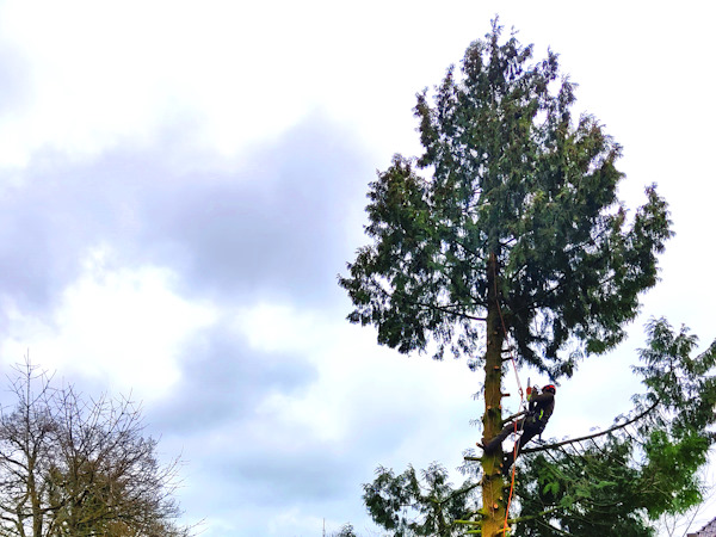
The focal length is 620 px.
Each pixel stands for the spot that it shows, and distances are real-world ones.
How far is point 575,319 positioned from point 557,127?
3249mm

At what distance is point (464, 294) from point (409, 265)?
104 centimetres

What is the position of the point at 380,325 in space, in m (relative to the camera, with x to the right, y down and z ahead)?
(0.39, 1.00, 10.97)

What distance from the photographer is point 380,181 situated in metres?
10.8

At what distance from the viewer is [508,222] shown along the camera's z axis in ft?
31.6

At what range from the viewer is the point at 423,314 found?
10898 millimetres

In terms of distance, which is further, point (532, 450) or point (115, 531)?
point (115, 531)

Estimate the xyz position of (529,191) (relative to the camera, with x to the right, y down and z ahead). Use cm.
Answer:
(270, -121, 979)

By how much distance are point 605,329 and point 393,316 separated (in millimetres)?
3543

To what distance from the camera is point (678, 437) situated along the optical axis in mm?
8617

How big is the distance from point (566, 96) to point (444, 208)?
127 inches

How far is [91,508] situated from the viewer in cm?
1125

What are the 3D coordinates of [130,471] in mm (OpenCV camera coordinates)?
(-4391, 3930, 11992)

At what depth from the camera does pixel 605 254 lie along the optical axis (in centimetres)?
934

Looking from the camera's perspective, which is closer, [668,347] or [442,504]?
[668,347]

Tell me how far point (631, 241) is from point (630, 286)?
0.75m

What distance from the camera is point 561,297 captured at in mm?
9898

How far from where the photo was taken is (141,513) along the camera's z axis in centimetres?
1169

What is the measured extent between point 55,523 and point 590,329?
9595mm

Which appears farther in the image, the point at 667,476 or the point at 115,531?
the point at 115,531

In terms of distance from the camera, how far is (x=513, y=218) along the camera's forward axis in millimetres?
9867
